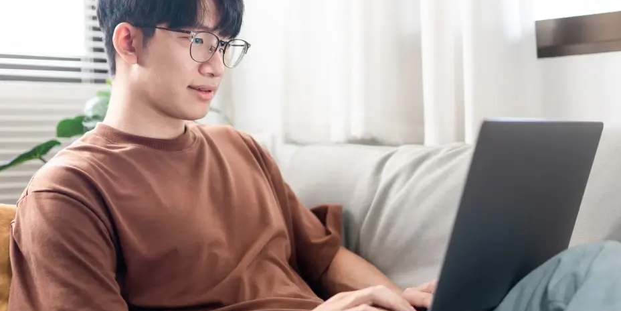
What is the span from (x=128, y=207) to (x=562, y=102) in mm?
923

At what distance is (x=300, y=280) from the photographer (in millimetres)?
1310

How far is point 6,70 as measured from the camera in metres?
2.08

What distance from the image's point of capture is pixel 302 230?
1.37 m

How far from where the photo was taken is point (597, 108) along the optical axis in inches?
58.3

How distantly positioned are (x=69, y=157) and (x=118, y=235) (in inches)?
5.9

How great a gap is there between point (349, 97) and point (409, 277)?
583 millimetres

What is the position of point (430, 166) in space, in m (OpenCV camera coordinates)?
(0.22, 0.02, 1.33)

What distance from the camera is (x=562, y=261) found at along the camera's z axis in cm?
87

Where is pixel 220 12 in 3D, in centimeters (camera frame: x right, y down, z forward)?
(-15, -24, 124)

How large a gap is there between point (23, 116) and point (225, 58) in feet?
3.28

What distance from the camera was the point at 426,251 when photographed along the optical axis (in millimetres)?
1271

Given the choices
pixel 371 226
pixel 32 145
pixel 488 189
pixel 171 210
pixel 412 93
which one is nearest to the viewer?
pixel 488 189

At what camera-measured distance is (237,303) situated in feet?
3.85

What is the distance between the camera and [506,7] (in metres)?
1.51

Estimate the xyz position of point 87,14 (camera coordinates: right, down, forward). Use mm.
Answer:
(-662, -419, 2203)

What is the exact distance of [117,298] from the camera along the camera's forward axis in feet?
3.34

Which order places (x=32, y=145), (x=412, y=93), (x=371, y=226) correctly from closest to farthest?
(x=371, y=226), (x=412, y=93), (x=32, y=145)

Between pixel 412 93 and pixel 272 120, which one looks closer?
pixel 412 93

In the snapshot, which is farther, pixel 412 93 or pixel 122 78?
pixel 412 93

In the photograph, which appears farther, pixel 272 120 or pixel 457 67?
pixel 272 120

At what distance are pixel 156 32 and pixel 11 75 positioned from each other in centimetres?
107

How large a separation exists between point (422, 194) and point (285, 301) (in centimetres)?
31
